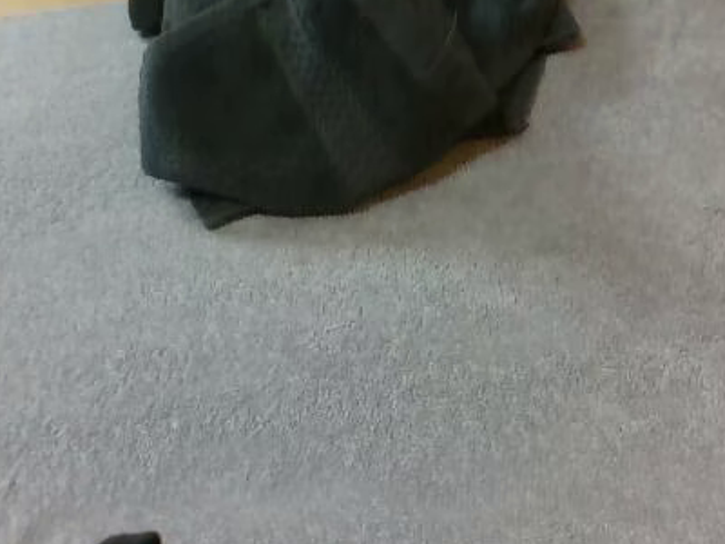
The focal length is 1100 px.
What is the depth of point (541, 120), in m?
0.554
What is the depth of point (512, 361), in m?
0.446
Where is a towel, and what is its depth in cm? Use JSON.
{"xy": [339, 55], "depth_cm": 49.3}
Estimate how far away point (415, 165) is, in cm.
52.4
